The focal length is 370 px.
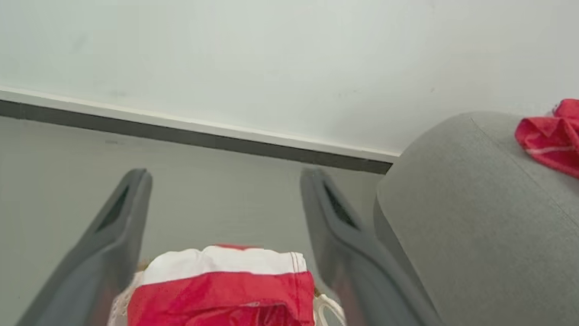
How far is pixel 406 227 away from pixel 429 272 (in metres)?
0.08

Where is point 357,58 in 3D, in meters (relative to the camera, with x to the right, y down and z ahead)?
(0.136, -0.217, 0.804)

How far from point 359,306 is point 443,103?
95.2cm

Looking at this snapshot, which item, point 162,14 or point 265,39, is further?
point 265,39

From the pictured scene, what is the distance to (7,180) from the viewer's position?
22.27 inches

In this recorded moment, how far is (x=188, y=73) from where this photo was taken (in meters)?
0.72

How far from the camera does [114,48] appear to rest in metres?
0.65

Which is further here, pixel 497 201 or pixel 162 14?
pixel 162 14

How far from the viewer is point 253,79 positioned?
0.77m

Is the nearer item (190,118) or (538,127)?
(538,127)

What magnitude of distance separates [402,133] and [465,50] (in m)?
0.23

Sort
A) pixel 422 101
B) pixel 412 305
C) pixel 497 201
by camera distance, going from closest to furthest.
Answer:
pixel 412 305
pixel 497 201
pixel 422 101

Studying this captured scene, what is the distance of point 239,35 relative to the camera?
2.302 ft

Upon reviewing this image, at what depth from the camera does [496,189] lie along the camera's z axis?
1.863ft

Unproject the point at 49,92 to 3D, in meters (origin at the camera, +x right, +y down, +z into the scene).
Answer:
(-0.478, -0.141, 0.664)

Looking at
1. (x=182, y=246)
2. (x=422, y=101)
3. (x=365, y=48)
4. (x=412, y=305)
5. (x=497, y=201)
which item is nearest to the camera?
(x=412, y=305)

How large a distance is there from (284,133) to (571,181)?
0.52 metres

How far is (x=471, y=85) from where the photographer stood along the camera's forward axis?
93.1 centimetres

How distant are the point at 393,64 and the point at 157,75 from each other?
0.50m

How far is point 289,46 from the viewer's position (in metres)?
0.75

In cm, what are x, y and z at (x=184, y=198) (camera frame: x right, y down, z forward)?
(-20.6, 7.1, 71.0)

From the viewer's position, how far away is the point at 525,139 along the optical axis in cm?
57.4

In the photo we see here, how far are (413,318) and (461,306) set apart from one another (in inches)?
22.59
